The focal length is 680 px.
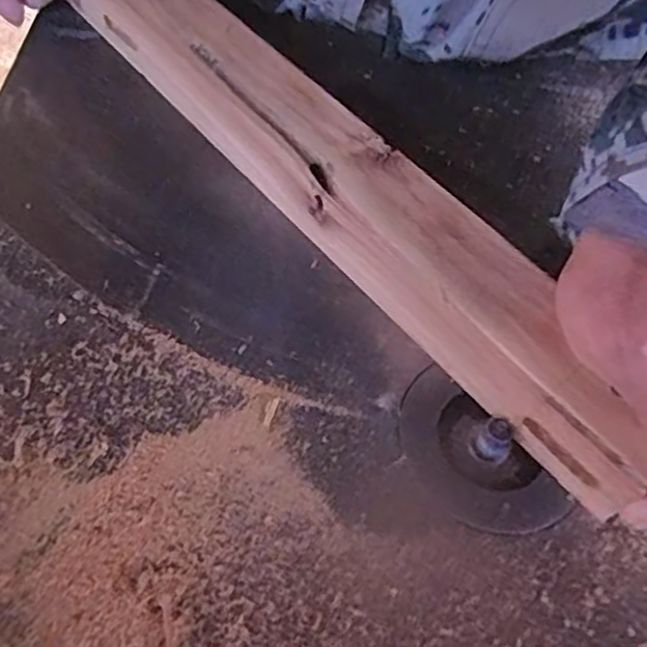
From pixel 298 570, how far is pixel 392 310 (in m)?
0.141

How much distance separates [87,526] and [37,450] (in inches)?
1.78

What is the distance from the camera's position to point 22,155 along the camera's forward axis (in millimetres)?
417

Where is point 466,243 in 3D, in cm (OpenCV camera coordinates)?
(6.9, -3.9, 33.5)

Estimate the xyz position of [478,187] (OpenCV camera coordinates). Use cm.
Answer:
(9.7, -8.7, 43.5)

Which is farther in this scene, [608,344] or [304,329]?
[304,329]

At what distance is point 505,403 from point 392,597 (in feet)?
0.333

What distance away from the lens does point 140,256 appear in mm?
376

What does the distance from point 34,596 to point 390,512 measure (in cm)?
15.7

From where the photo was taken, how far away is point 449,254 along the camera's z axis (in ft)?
1.081

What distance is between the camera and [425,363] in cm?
35.6

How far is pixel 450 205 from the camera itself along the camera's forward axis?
0.345 meters

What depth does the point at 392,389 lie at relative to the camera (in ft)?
1.136

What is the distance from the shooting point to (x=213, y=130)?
0.404m

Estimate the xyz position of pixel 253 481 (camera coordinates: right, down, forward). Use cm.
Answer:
(-3.3, 7.3, 31.6)

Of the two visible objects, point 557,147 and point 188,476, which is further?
point 557,147

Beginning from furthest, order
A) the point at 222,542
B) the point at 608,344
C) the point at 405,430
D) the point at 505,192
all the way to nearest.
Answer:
the point at 505,192, the point at 405,430, the point at 222,542, the point at 608,344

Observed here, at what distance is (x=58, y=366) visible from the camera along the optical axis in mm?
338

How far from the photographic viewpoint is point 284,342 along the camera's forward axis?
0.355 m

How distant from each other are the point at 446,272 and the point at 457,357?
0.045 meters

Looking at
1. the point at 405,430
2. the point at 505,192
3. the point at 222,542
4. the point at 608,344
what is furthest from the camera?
the point at 505,192

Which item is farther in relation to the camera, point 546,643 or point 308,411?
point 308,411

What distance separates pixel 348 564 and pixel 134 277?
186mm
